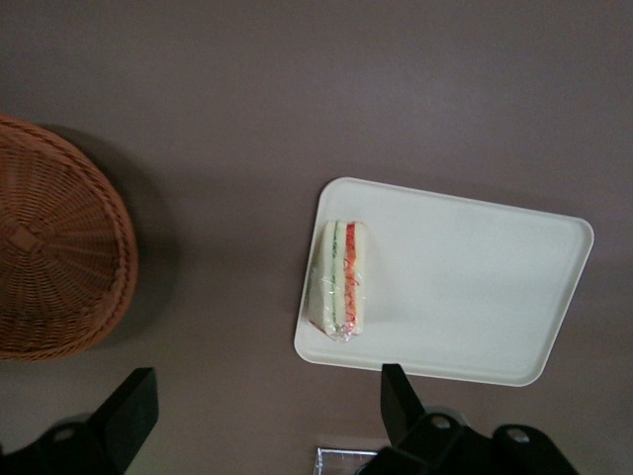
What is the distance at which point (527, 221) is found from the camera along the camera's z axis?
0.511 m

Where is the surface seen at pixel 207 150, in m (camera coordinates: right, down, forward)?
(-0.136, -0.111, 0.465)

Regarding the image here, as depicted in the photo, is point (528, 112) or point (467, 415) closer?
point (528, 112)

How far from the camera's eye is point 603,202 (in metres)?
0.510

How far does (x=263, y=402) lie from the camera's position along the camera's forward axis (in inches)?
22.51

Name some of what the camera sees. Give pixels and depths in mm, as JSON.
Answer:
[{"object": "basket", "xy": [54, 243], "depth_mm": 471}]

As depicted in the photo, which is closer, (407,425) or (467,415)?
(407,425)

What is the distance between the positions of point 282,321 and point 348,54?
35.0 cm

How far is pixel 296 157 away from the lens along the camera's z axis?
18.63 inches

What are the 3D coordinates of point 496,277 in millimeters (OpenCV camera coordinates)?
(246, 49, 532)

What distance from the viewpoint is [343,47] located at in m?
0.441

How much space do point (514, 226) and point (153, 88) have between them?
48.5cm

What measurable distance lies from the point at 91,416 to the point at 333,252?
39.1cm

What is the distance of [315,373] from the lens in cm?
56.2

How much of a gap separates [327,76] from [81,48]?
0.277 m

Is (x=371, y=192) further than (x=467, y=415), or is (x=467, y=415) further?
(x=467, y=415)

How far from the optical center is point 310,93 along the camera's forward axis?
1.485ft

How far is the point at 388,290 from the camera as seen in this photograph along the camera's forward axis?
52.8 cm
